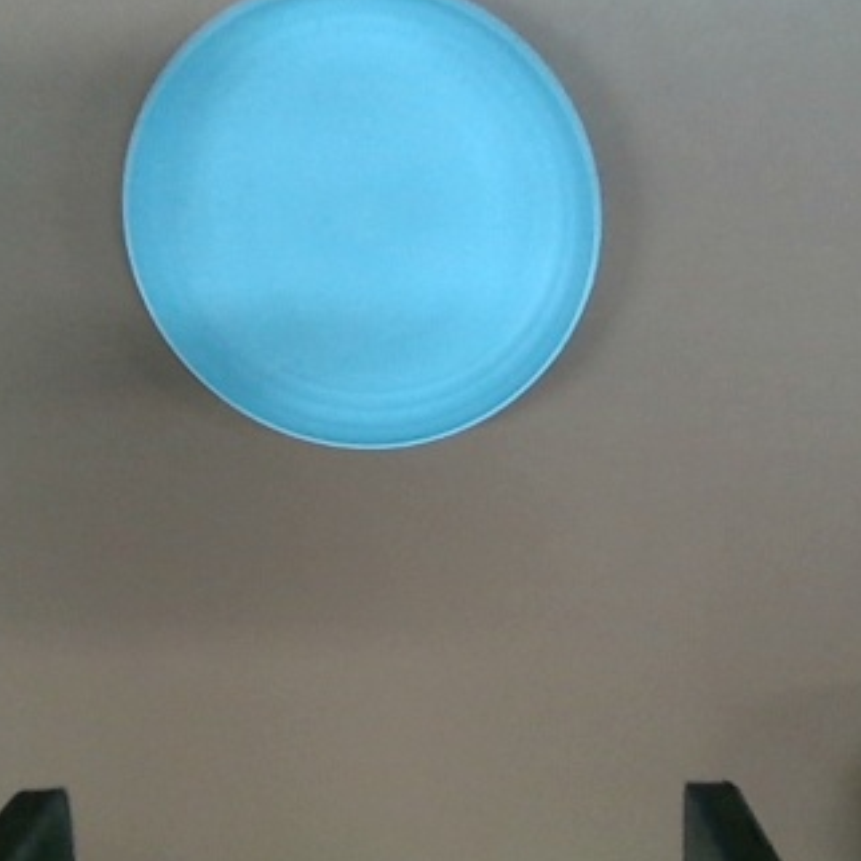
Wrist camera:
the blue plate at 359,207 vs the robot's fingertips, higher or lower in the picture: higher
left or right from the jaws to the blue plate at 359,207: left
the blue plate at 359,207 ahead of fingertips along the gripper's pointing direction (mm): 300
